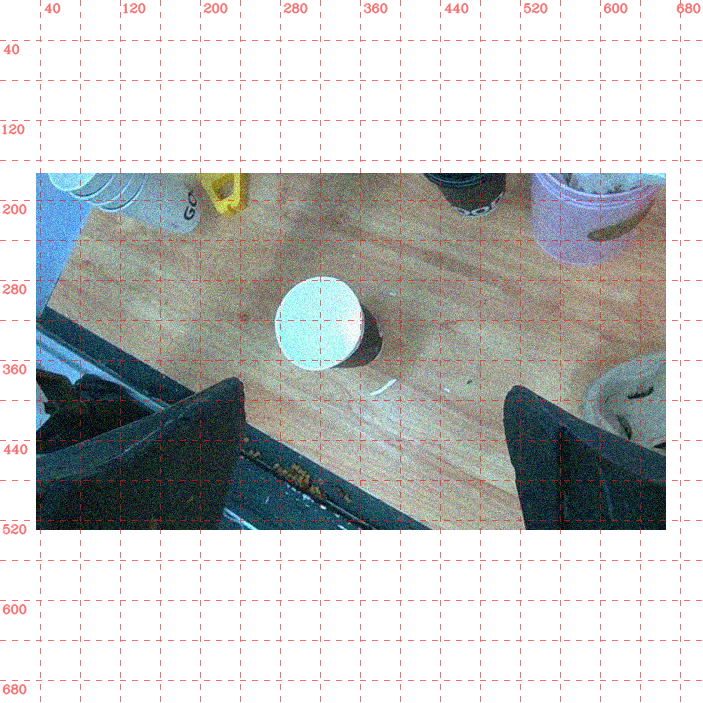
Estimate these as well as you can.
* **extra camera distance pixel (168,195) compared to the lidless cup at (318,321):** 145mm
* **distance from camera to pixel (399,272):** 515mm
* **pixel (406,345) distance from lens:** 500mm
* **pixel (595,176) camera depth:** 258mm
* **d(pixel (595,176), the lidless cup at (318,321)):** 260mm
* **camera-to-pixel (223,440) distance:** 134mm
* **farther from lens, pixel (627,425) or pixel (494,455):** pixel (494,455)
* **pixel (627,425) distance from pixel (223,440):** 366mm
